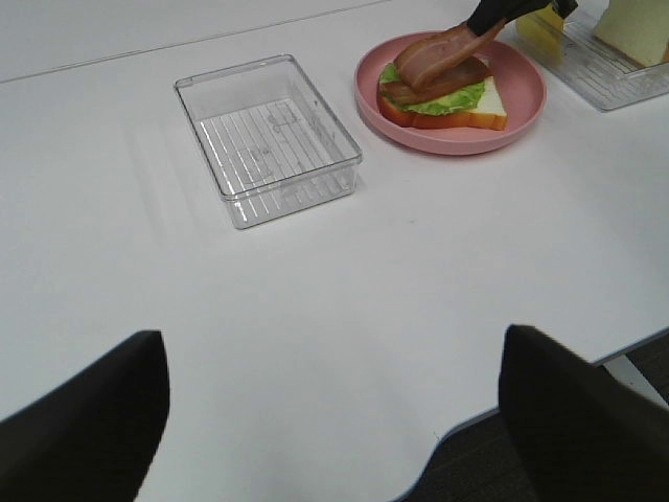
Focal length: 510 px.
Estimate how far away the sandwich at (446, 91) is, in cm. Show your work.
Real size ≈ 13.1 cm
Endpoints: (377, 90), (498, 93)
Size in the image = √((498 − 377)² + (93 − 90)²) = 121 px
Depth = focal length × real size ÷ size in the image = 510 × 13.1 ÷ 121 = 55.2 cm
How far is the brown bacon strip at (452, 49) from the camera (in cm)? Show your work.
Real size ≈ 3.6 cm
Endpoints: (441, 33), (461, 60)
Size in the image = √((461 − 441)² + (60 − 33)²) = 34 px
Depth = focal length × real size ÷ size in the image = 510 × 3.6 ÷ 34 = 54.0 cm
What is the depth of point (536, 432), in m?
0.10
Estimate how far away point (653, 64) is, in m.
0.61
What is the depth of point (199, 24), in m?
0.71
